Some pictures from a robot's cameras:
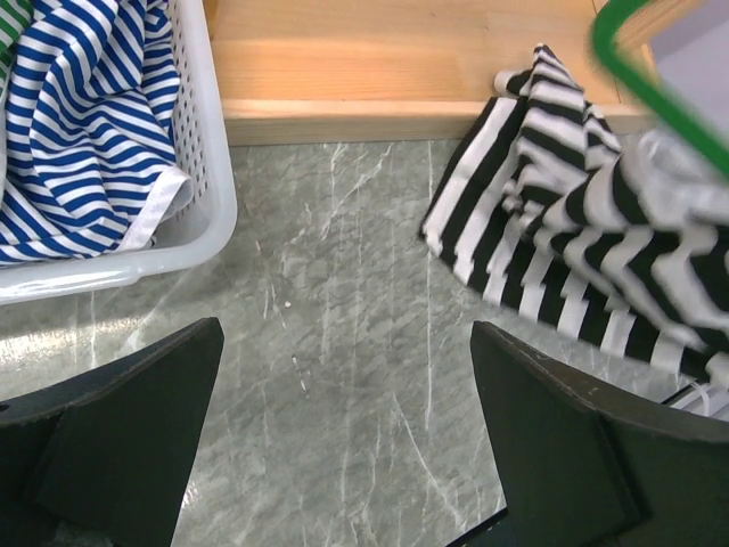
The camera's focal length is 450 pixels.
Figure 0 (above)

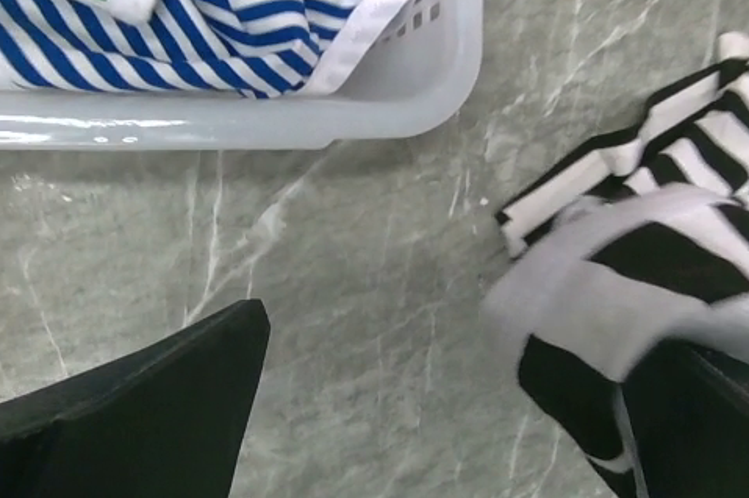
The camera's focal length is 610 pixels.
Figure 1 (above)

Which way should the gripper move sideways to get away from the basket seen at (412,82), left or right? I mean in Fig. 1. right
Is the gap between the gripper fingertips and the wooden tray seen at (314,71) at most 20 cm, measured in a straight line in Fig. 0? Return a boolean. false
